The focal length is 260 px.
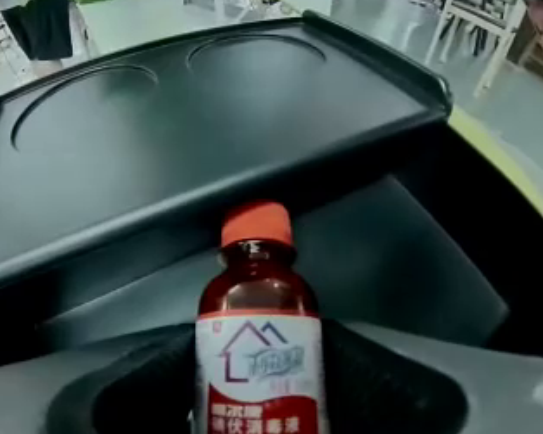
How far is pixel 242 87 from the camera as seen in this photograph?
113mm

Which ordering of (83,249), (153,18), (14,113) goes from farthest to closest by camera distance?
(153,18)
(14,113)
(83,249)

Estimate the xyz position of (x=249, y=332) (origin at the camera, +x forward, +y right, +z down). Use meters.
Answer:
(0.074, -0.006, 0.034)

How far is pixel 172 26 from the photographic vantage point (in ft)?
0.605

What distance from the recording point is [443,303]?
125 millimetres

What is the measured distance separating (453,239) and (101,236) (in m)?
0.179

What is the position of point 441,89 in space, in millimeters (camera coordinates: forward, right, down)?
(112, 88, -63)

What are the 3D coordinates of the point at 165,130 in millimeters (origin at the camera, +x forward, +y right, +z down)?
(95, -42, -34)

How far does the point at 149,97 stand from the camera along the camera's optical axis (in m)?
0.106

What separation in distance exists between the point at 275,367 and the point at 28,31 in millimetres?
1827

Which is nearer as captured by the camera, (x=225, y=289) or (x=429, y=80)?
(x=225, y=289)

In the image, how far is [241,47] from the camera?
136 millimetres

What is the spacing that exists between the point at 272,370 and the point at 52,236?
0.080m

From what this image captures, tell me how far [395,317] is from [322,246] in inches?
2.00

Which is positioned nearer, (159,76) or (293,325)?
(293,325)

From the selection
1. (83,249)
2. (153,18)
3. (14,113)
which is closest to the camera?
(83,249)

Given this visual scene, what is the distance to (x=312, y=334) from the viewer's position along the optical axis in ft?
0.261

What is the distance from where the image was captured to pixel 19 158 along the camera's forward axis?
0.272 feet

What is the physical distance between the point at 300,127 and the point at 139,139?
0.064 m

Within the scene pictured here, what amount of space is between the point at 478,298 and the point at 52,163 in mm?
219

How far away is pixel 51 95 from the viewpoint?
107 mm

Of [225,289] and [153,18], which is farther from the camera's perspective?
[153,18]

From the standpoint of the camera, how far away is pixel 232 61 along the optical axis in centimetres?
12.6
